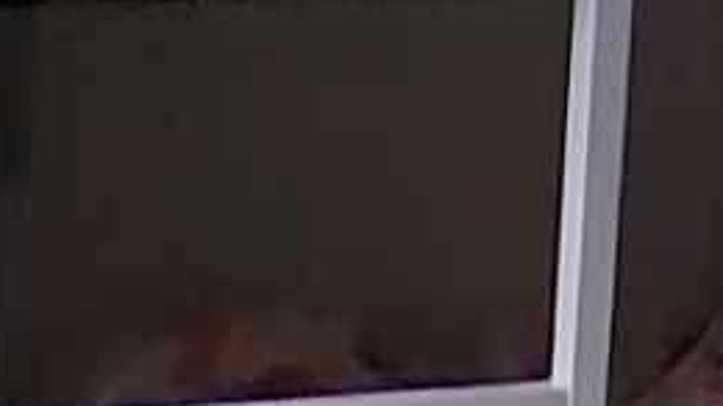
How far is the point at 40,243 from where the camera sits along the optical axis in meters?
1.419

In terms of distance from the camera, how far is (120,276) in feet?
4.711

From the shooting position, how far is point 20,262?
4.819ft

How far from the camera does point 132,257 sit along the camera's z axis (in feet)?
4.568

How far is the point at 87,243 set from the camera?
1.391 m
